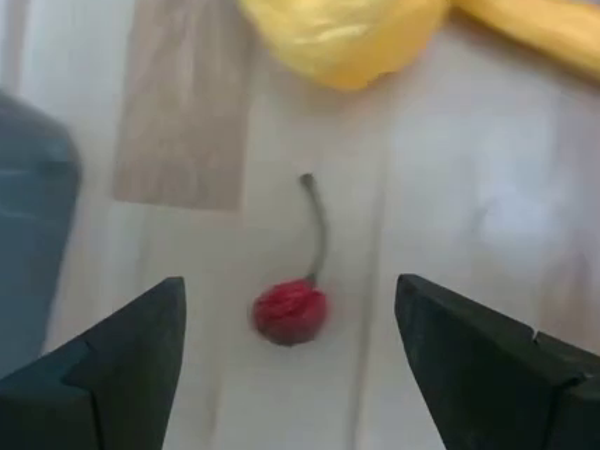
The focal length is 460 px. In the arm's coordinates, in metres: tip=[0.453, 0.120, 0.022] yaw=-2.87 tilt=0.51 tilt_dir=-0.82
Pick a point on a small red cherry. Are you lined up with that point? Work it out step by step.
Small red cherry: at (289, 307)
Going straight down, the gripper lands at: (304, 285)
Offset right in the image: about -0.004 m
Offset up in the image: about -0.006 m
Image right, in the arm's axes = (cos(yaw), sin(yaw)) = (cos(-2.87), sin(-2.87)) = (-0.963, -0.268)
Image up, in the arm's axes = (-sin(yaw), cos(yaw)) = (0.268, -0.963)
Move = offset right * image right + offset up * image up = -0.004 * (-0.963, -0.268) + (-0.006) * (0.268, -0.963) = (0.002, 0.007) m
Goal = tip + move = (0.453, 0.120) + (0.002, 0.007) = (0.455, 0.127) m
Length of the move = sqrt(0.002^2 + 0.007^2) = 0.007 m
Lined up (within 0.02 m)? 0.007 < 0.02, so yes
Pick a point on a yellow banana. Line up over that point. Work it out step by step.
Yellow banana: at (562, 30)
Going straight down, the gripper lands at: (304, 285)
Offset right in the image: about 0.069 m
Offset up in the image: about 0.067 m
Image right, in the arm's axes = (cos(yaw), sin(yaw)) = (cos(-2.87), sin(-2.87)) = (-0.963, -0.268)
Image up, in the arm's axes = (-sin(yaw), cos(yaw)) = (0.268, -0.963)
Move = offset right * image right + offset up * image up = 0.069 * (-0.963, -0.268) + 0.067 * (0.268, -0.963) = (-0.048, -0.083) m
Goal = tip + move = (0.453, 0.120) + (-0.048, -0.083) = (0.405, 0.037) m
Length of the move = sqrt((-0.048)^2 + (-0.083)^2) = 0.096 m
Lined up before the move (within 0.02 m)? 0.096 >= 0.02, so no
